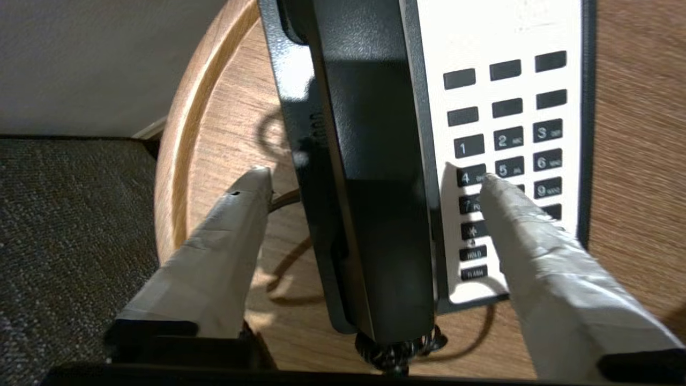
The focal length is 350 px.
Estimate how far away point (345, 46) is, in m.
0.13
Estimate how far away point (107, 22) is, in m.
0.32
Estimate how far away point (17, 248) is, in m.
0.32
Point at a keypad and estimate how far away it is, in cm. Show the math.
Position in the image: (468, 143)
Edge pixels: (454, 149), (483, 143)
Apparent span = √((483 - 454)² + (149 - 143)²) = 30 px
Real span ≈ 1.5 cm
Distance = focal length × real span / apparent span = 350 × 1.5 / 30 = 17.5 cm
